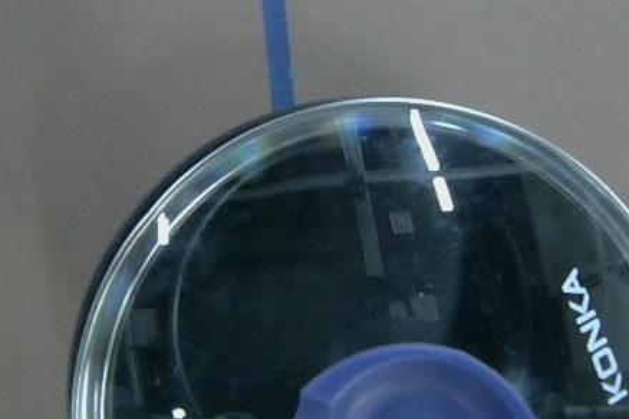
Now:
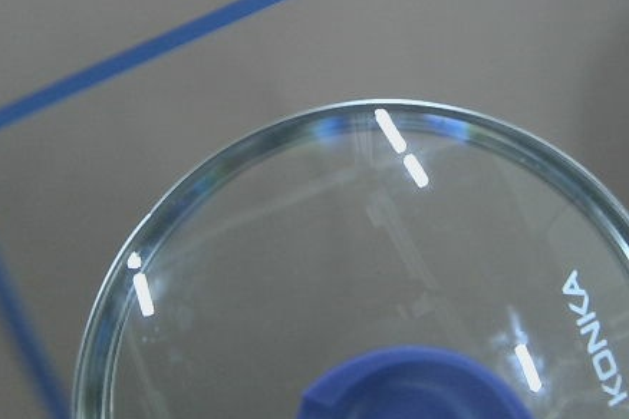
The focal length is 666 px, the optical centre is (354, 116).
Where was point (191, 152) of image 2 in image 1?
out of view
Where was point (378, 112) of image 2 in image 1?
moved
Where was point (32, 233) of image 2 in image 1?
out of view
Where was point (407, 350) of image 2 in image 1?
moved
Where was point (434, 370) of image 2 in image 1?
moved
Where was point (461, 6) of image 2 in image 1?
out of view
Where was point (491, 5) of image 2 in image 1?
out of view
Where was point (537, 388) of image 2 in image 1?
out of view
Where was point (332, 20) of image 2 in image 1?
out of view
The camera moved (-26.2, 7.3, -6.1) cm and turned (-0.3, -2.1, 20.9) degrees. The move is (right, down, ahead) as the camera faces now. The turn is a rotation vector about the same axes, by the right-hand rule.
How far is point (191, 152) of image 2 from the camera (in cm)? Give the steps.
In image 1: out of view, so can't triangulate
Estimated depth ≈ 34.8 cm
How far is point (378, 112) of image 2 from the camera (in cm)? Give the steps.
In image 1: it moved, so can't triangulate
Estimated depth ≈ 22.1 cm
